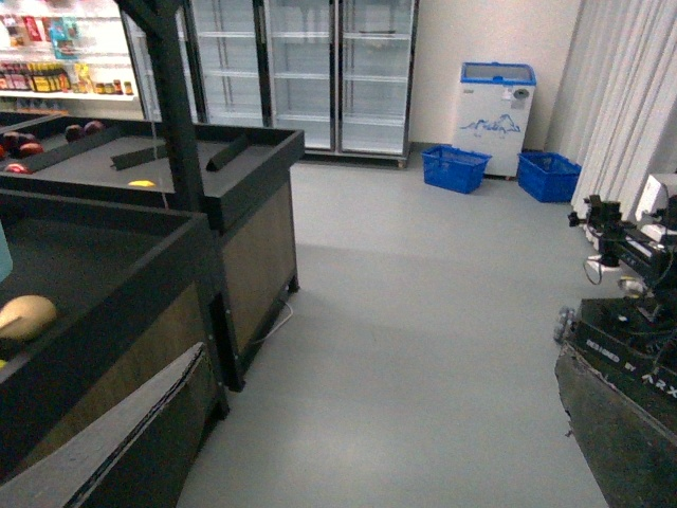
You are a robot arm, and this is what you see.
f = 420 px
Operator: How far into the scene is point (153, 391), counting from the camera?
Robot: Close to 8.0cm.
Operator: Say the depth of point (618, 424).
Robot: Around 8.1cm.
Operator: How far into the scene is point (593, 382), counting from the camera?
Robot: 8.7cm.
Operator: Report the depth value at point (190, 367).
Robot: 9.5cm or so.
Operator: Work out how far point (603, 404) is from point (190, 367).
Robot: approx 8.8cm
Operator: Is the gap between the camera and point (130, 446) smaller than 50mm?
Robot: no
